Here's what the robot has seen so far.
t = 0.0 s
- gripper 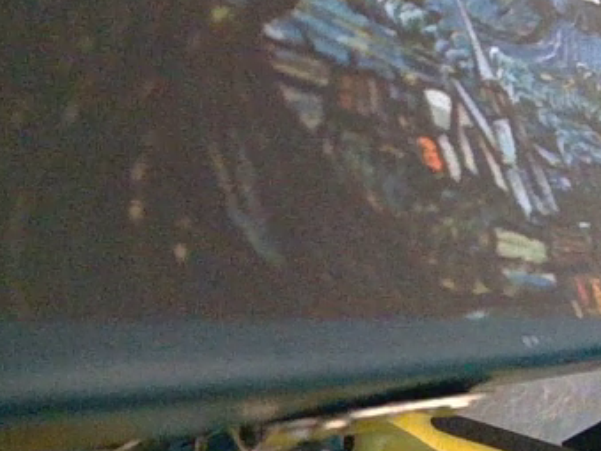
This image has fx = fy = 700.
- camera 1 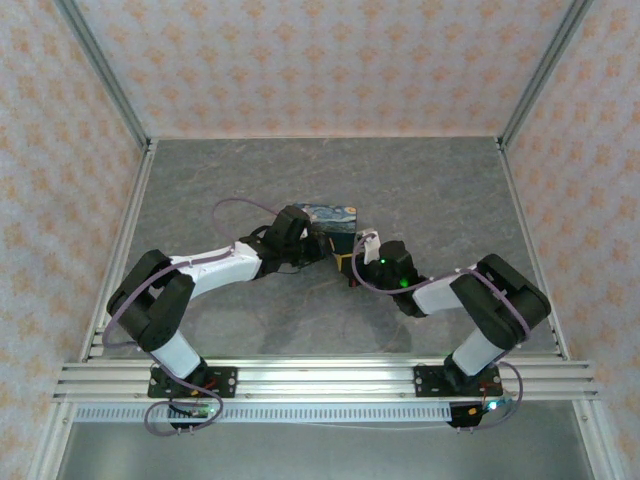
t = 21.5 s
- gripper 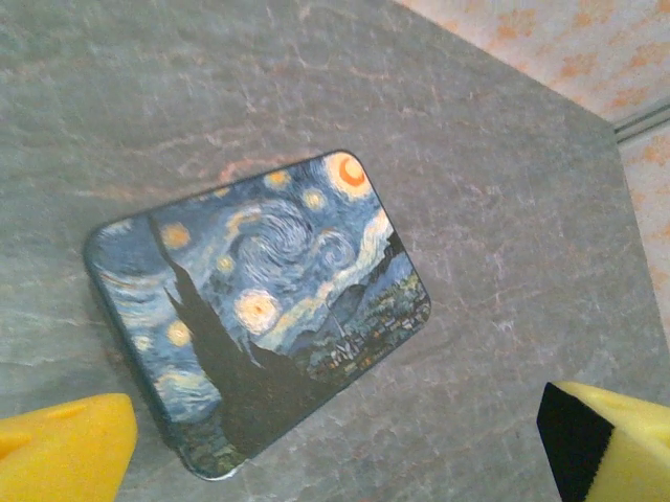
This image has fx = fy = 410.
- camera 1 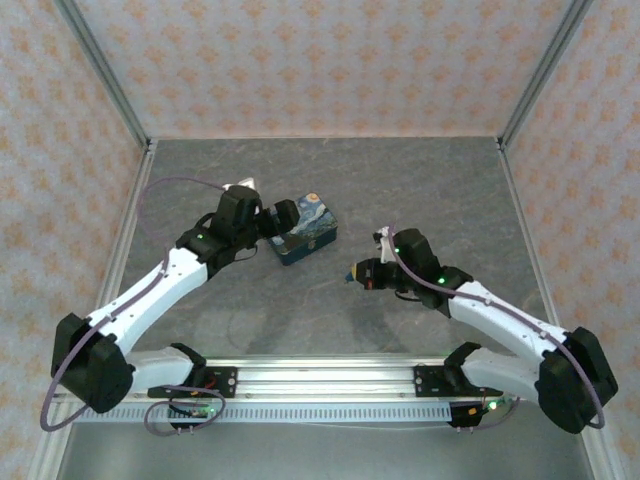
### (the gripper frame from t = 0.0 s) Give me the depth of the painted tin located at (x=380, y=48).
approx. 6.7 centimetres

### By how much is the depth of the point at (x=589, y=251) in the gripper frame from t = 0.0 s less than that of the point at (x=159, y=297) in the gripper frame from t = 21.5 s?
11.3 centimetres

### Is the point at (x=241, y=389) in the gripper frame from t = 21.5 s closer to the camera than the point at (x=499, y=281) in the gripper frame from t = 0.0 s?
no

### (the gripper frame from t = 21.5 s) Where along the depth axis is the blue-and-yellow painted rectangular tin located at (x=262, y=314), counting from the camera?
approx. 21.3 centimetres

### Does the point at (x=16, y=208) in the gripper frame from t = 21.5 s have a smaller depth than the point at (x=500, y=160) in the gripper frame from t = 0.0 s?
no

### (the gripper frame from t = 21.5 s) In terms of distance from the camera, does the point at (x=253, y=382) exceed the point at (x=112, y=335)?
no

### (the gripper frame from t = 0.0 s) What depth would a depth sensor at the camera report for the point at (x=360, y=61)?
approx. 6.5 centimetres

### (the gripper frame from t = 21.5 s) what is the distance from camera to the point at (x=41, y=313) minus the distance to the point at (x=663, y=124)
approx. -45.8 centimetres

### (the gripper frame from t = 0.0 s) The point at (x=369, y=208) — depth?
approx. 5.9 centimetres

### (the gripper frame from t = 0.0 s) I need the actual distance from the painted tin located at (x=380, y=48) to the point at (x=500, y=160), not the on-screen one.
approx. 1.7 centimetres

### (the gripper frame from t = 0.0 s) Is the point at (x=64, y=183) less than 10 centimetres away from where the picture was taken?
yes

